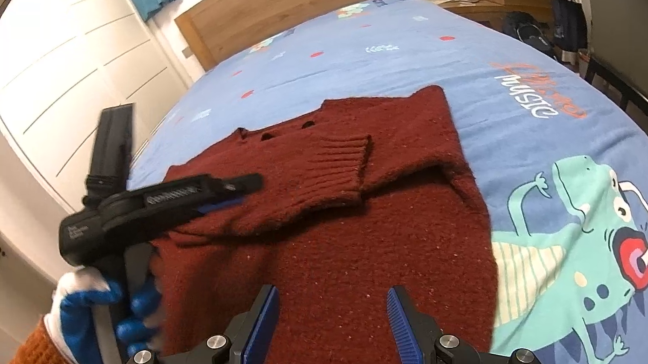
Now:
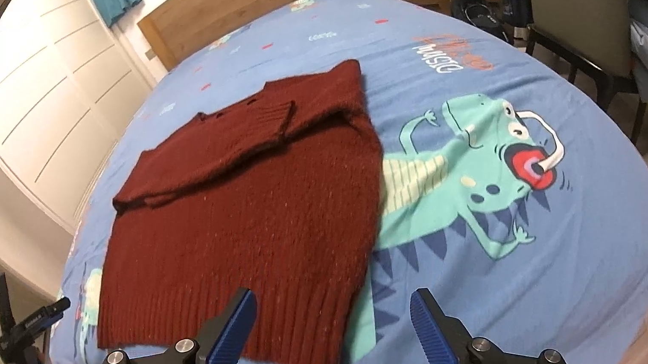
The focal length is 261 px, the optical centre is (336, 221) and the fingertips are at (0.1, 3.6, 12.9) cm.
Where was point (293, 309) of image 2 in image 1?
out of view
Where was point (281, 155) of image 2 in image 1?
[357, 215]
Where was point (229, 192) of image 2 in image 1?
[284, 258]
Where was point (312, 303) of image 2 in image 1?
out of view
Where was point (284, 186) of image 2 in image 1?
[364, 267]
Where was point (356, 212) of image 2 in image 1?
[470, 325]
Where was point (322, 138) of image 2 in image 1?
[414, 198]
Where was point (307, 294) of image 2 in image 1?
out of view
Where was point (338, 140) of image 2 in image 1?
[437, 206]
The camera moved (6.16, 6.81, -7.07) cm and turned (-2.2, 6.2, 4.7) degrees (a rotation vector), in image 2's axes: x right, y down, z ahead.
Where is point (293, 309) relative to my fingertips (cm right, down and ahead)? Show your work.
Same point in image 1: out of view, so can't triangulate
Depth ~ 21.3 cm
Right of the camera ~ -3.6 cm
Down from the camera ~ 7.6 cm
Offset = (right, down, depth) - fingertips = (-3.6, 7.6, 21.3) - (0.1, 3.6, 12.9) = (-3.7, 4.0, 8.4) cm
Between the fingers? no
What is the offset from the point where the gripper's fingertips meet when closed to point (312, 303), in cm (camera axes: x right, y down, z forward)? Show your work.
Same point in image 1: out of view, so can't triangulate
Depth ~ 20.7 cm
Right of the camera ~ -2.0 cm
Down from the camera ~ 6.7 cm
Offset = (right, down, depth) - fingertips = (-2.0, 6.7, 20.7) - (0.1, 3.6, 12.9) = (-2.1, 3.1, 7.8) cm
Between the fingers? no
